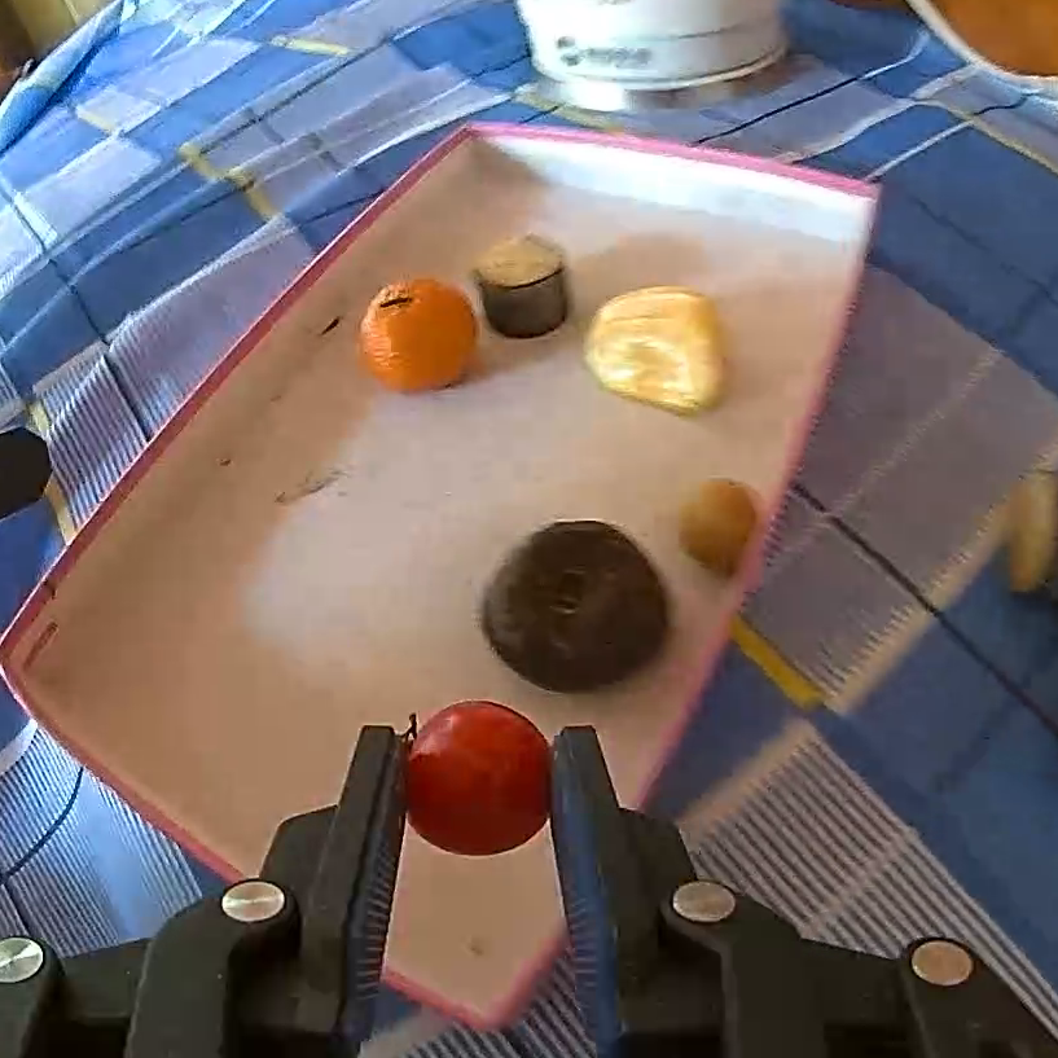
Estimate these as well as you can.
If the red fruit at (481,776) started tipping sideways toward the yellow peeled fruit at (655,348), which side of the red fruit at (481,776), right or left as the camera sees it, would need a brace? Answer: Right
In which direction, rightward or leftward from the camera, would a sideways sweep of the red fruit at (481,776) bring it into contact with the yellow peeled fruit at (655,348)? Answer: Rightward
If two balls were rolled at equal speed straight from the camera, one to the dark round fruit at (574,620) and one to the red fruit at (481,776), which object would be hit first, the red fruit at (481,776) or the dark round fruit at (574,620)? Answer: The red fruit
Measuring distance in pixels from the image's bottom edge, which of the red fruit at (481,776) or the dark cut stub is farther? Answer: The dark cut stub
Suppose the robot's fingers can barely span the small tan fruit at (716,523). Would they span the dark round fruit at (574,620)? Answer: No
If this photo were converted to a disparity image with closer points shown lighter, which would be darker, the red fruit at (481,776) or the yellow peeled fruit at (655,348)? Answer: The yellow peeled fruit
